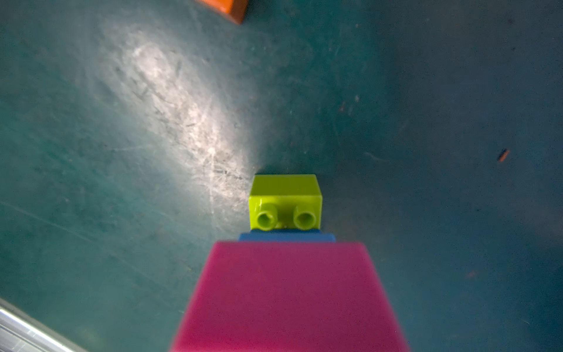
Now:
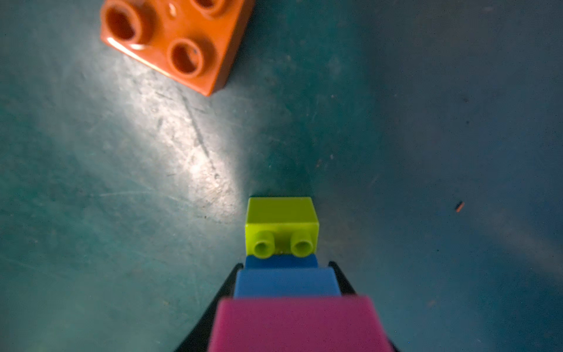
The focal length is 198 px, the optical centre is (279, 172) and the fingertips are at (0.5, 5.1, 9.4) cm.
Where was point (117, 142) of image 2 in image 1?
[138, 90]
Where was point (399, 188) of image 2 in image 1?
[433, 135]
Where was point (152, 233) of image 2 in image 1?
[173, 190]
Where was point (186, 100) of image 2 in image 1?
[205, 36]
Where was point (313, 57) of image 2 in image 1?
out of view
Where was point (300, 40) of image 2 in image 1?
out of view
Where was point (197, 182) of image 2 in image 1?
[217, 132]
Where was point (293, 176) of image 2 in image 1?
[315, 123]
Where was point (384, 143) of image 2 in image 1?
[416, 80]
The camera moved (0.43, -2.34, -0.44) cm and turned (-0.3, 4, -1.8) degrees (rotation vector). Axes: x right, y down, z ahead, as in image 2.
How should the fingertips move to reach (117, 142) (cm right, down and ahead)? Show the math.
Match in image 1: (138, 90)
Lens distortion: small
Without the rotation = (138, 90) rotated by (0.3, -4, 1.8) degrees = (119, 79)
Disparity in y = 79 - 142 = -63 px
Pixels from centre = 79 - 172 = -93 px
Depth = (focal length * move down - pixels from centre * move ahead) / disparity = (198 * (-2.34) - (-93) * (-0.44)) / (-63) = (-463.32 - 40.92) / (-63) = -504.24 / (-63) = 8.0 cm
Right of the camera = (x - centre x) * depth / focal length = (117 - 279) * 8.0 / 198 = -6.5 cm
Down from the camera = (y - centre y) * depth / focal length = (142 - 172) * 8.0 / 198 = -1.2 cm
From the fingertips = (right, down, depth) - fingertips = (-6.5, -1.2, 8.0) - (0.5, 5.1, 9.4) = (-7.0, -6.3, -1.4) cm
If I closed now, would that point be between the fingertips? no
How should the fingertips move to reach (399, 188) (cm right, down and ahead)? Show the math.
Match in image 1: (433, 135)
Lens distortion: small
Without the rotation = (433, 135) rotated by (0.3, -4, 1.8) degrees = (413, 140)
Disparity in y = 140 - 188 = -48 px
Pixels from centre = 140 - 172 = -32 px
Depth = (focal length * move down - pixels from centre * move ahead) / disparity = (198 * (-2.34) - (-32) * (-0.44)) / (-48) = (-463.32 - 14.08) / (-48) = -477.4 / (-48) = 9.9 cm
Right of the camera = (x - centre x) * depth / focal length = (399 - 279) * 9.9 / 198 = 6.0 cm
Down from the camera = (y - centre y) * depth / focal length = (188 - 172) * 9.9 / 198 = 0.8 cm
From the fingertips = (right, down, depth) - fingertips = (6.0, 0.8, 9.9) - (0.5, 5.1, 9.4) = (5.5, -4.3, 0.5) cm
If I closed now, would that point be between the fingertips? no
